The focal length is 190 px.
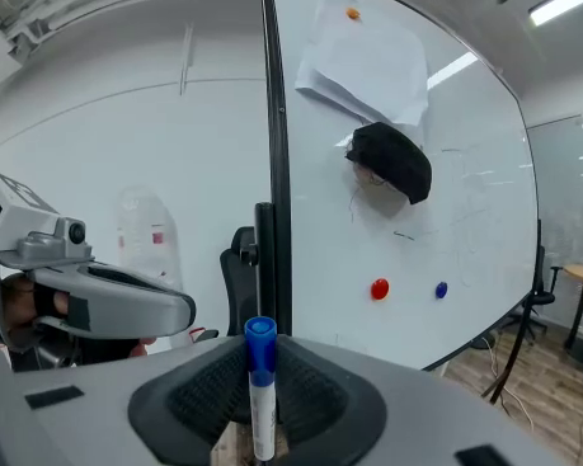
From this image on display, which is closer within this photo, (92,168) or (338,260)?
(338,260)

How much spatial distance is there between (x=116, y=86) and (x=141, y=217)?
1177 mm

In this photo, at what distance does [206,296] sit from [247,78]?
1.52 meters

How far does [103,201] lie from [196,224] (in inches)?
26.99

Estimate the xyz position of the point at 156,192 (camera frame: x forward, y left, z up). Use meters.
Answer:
(1.003, 0.825, 0.265)

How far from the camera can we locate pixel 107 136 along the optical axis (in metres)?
0.89

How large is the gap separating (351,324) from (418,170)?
8.53 inches

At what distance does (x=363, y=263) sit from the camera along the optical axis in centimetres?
25.1

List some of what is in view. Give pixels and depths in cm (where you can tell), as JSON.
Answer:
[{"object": "blue magnet", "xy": [438, 291]}, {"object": "blue cap", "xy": [261, 352], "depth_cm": 9.8}, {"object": "red magnet", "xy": [379, 291], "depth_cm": 25.3}]

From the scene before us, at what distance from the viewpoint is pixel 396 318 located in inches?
10.80

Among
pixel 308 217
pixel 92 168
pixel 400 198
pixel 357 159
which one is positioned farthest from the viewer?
pixel 92 168

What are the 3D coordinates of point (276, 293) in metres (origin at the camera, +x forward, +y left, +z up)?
(0.214, 0.017, -0.070)

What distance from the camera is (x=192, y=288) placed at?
1.06 metres

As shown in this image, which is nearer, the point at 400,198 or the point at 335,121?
the point at 335,121

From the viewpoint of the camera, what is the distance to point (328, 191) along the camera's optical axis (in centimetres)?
23.4

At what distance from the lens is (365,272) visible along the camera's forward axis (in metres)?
0.25

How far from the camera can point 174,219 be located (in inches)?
40.73

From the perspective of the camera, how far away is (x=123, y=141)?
0.93 metres
